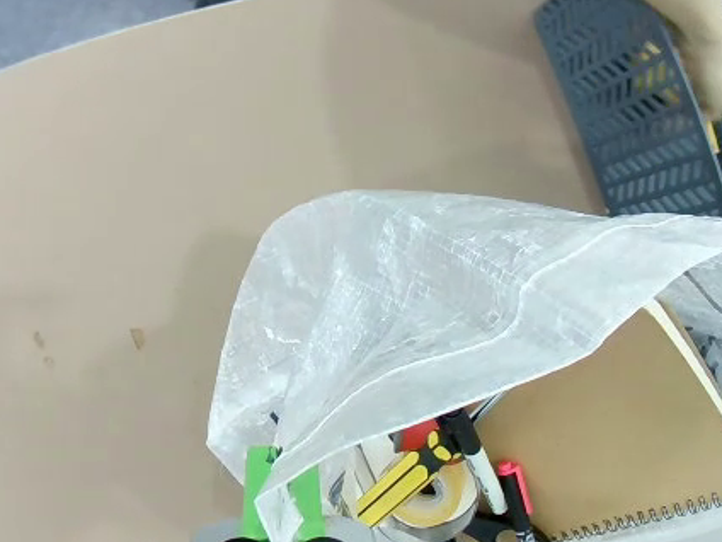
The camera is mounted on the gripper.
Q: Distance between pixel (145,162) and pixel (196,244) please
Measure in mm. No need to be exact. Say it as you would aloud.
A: sixty-two millimetres
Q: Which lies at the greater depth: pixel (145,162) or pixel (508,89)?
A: pixel (508,89)
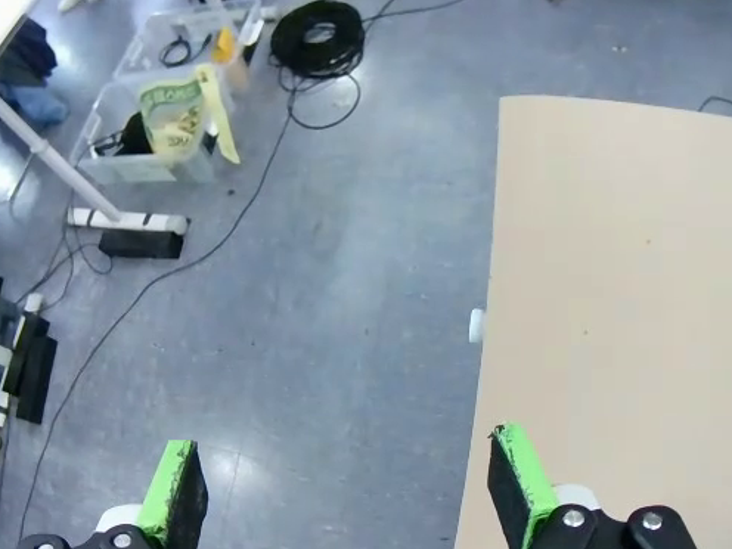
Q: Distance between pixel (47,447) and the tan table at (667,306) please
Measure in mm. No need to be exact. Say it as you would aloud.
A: one thousand eight hundred twenty-four millimetres
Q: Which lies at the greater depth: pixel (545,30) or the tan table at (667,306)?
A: pixel (545,30)
